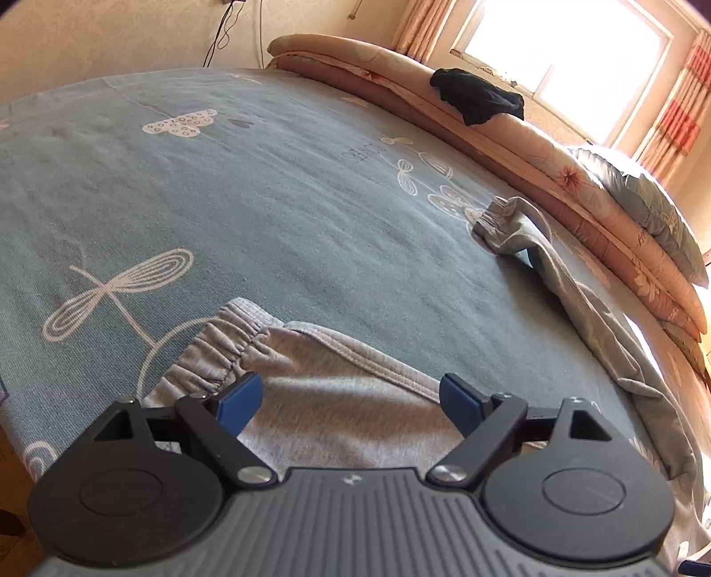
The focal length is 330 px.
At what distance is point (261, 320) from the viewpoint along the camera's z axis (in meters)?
0.18

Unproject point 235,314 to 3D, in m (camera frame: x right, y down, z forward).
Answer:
(-0.065, 0.009, 0.177)

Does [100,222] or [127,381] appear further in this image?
[100,222]

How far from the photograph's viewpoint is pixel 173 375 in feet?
0.46

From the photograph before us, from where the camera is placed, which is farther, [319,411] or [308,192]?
[308,192]

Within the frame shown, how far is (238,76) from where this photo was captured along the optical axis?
2.101 ft

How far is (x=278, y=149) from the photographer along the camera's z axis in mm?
398

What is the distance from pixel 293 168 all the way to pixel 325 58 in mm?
787

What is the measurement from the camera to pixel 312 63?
0.87m

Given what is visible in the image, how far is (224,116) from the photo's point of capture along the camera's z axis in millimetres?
420

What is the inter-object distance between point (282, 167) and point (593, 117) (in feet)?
8.70

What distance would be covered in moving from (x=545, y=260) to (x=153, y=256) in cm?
43.6

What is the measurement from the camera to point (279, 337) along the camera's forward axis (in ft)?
0.60

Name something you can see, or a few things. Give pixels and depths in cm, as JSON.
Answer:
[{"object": "waistband", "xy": [221, 350], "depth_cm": 16.0}, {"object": "teal bedsheet", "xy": [266, 212], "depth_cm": 29.0}]

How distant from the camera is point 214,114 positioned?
41.4 cm

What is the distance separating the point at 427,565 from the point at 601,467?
1.77 inches

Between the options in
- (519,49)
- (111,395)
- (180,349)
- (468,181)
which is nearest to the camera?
(111,395)

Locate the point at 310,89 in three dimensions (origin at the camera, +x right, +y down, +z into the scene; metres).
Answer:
(-0.110, -0.558, 0.752)
